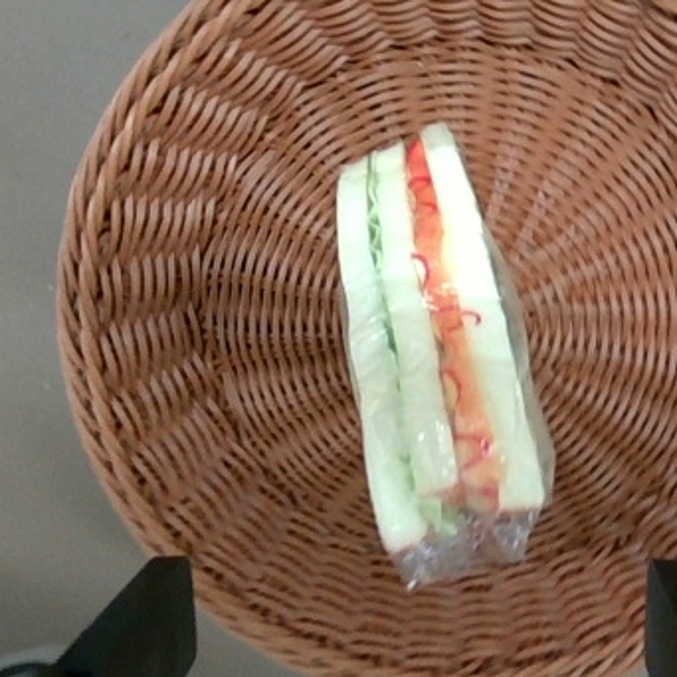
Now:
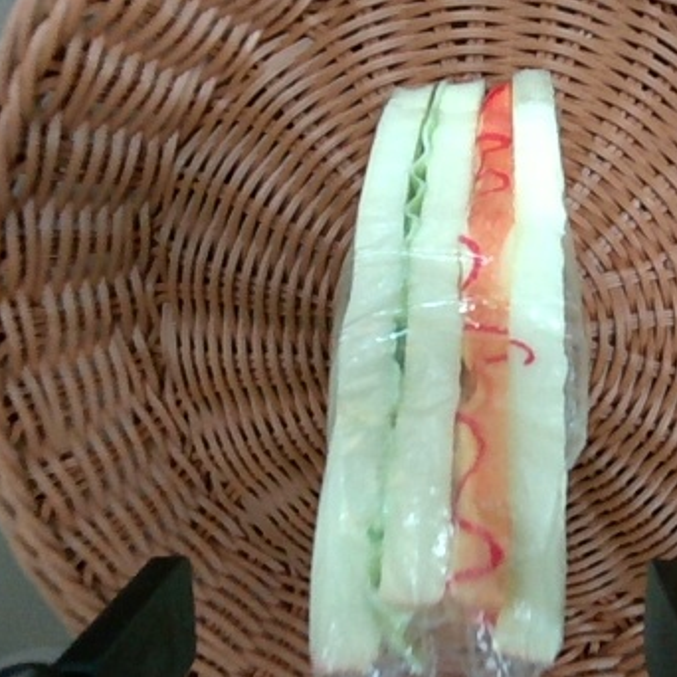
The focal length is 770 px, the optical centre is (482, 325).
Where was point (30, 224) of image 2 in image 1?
[117, 340]
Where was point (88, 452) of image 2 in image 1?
[200, 495]
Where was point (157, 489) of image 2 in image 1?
[257, 512]
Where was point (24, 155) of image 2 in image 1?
[101, 292]
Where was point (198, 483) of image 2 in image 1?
[286, 501]
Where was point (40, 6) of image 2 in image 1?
[86, 186]
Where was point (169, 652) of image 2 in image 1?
on the gripper
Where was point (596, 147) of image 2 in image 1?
[501, 162]
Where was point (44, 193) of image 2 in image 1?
[120, 315]
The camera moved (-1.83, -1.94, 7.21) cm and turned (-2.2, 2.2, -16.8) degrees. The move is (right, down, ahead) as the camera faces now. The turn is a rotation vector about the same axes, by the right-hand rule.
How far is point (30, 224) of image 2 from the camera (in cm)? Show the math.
In image 1: (117, 340)
Lens distortion: small
With the camera's turn undone = (117, 340) rotated by (2.2, -2.2, 16.8) degrees = (95, 198)
Disparity in x = 95 - 30 = 65 px
Pixels from centre = 95 - 482 = -387 px
Depth = (focal length * move right - pixels from centre * move ahead) / disparity = (770 * (-1.83) - (-387) * 7.21) / 65 = (-1409.1 - (-2790.27)) / 65 = 1381.17 / 65 = 21.2 cm
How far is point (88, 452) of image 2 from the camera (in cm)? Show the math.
In image 1: (200, 495)
Lens distortion: small
With the camera's turn undone = (200, 495) rotated by (2.2, -2.2, 16.8) degrees = (135, 373)
Disparity in y = 373 - 452 = -79 px
Pixels from centre = 373 - 325 = 48 px
Depth = (focal length * move down - pixels from centre * move ahead) / disparity = (770 * (-1.94) - 48 * 7.21) / (-79) = (-1493.8 - 346.08) / (-79) = -1839.88 / (-79) = 23.3 cm
